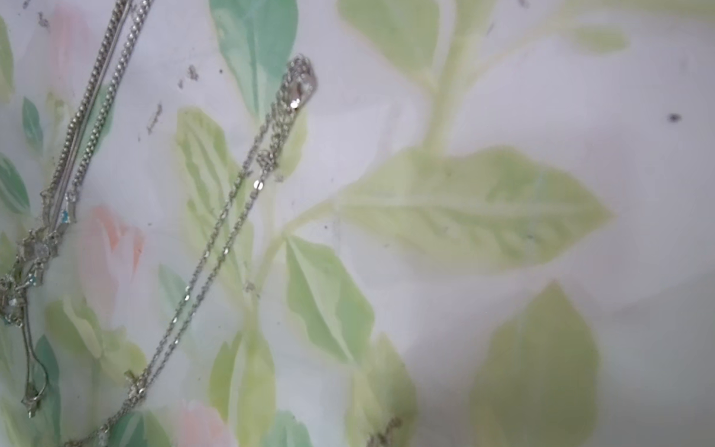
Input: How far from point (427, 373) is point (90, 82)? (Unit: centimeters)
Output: 15
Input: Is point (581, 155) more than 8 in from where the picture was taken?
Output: No.
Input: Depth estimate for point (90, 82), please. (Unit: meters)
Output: 0.15
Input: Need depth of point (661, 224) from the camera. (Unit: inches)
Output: 3
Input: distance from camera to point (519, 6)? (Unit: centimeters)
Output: 9
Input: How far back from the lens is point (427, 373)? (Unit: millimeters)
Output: 103
